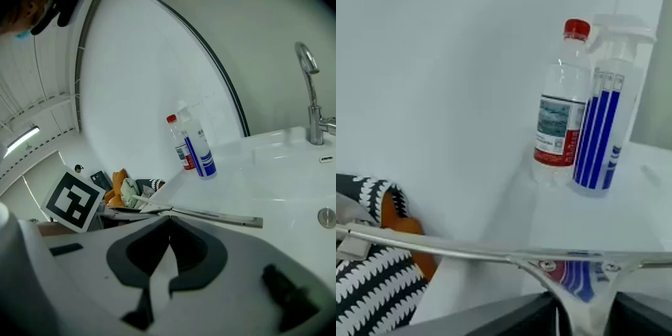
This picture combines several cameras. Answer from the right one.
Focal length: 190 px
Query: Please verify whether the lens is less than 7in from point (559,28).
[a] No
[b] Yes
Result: [a]
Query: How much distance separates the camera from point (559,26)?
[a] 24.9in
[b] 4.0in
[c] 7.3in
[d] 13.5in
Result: [d]
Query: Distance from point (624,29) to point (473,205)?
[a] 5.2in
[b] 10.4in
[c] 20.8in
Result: [c]
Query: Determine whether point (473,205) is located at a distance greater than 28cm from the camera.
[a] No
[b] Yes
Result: [b]
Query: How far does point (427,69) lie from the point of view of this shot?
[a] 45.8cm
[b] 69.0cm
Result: [a]
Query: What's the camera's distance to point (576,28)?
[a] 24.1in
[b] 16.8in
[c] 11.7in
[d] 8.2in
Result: [d]
